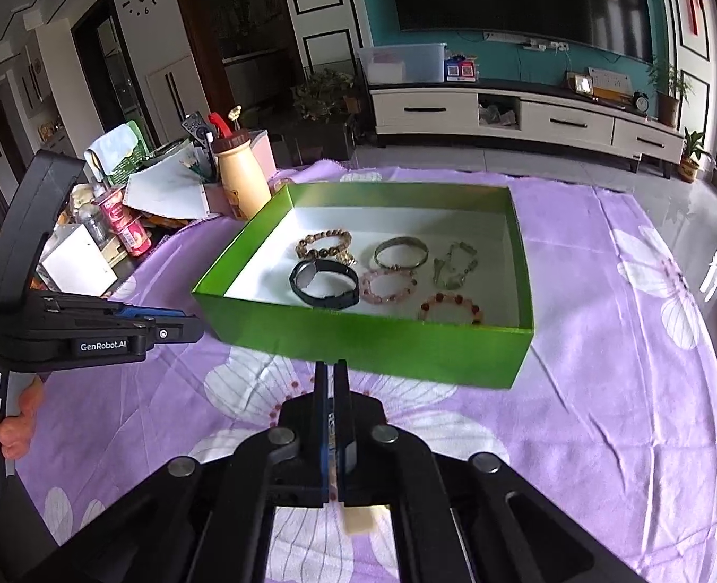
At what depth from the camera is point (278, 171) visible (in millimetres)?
630

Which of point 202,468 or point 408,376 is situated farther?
point 408,376

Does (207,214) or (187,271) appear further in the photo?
(207,214)

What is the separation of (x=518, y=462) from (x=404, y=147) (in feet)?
6.198

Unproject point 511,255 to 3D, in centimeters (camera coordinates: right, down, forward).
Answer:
(15.0, -3.4, 29.3)

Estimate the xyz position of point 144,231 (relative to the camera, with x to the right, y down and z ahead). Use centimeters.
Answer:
(-42.5, -12.1, 54.3)

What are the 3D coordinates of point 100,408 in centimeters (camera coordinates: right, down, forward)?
(-27.7, 13.1, 25.6)

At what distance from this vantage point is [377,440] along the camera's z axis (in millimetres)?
78

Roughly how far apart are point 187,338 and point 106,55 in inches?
169.77

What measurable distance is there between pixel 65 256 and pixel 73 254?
1.6cm

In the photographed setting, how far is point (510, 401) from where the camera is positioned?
227 mm

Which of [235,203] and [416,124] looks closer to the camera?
[235,203]

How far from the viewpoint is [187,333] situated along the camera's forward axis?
20.1 cm

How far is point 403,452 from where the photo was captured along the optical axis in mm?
73

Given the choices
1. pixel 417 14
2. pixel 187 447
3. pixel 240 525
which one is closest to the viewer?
pixel 240 525

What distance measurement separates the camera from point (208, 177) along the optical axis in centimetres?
49.8

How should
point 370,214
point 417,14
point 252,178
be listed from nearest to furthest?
1. point 370,214
2. point 252,178
3. point 417,14

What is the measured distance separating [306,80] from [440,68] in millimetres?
943

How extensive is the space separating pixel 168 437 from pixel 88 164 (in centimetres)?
57.2

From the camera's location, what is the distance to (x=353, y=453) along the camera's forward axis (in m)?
0.077

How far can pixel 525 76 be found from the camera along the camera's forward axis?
1486 mm

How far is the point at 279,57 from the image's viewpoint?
2.897 m

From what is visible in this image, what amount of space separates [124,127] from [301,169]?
433mm
